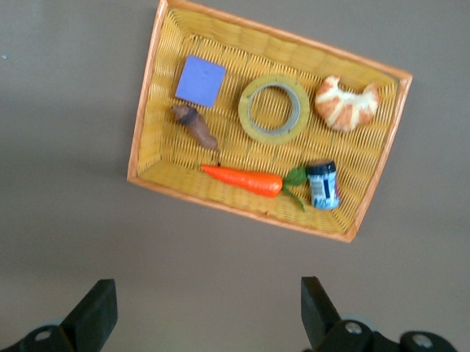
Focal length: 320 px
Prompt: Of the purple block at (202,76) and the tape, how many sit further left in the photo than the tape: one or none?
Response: one

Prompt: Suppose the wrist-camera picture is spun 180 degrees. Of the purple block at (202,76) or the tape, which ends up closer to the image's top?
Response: the tape

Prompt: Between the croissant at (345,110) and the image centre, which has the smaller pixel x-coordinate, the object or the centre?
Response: the centre

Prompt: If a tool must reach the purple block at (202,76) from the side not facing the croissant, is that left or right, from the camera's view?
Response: left

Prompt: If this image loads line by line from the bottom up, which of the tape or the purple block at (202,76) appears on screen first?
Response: the tape

